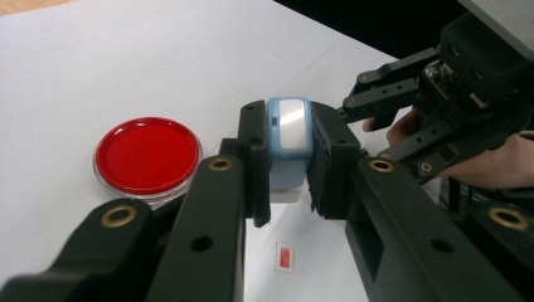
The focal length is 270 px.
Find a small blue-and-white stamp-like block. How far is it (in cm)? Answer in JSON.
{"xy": [287, 110], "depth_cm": 9.8}
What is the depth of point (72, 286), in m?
0.038
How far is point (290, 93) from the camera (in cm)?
32.7
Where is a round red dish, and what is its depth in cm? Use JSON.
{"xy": [147, 154], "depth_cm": 21.2}
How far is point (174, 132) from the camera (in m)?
0.233
